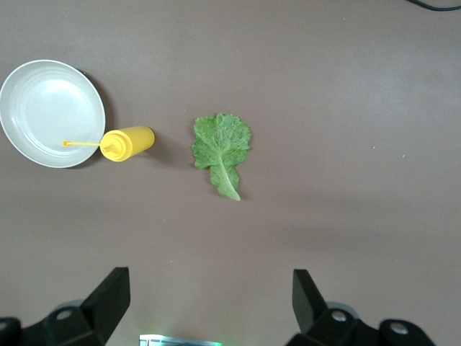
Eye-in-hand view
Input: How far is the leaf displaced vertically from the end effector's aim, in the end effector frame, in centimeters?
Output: 7.1 cm up.
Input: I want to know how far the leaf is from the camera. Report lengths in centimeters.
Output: 53.8 cm.
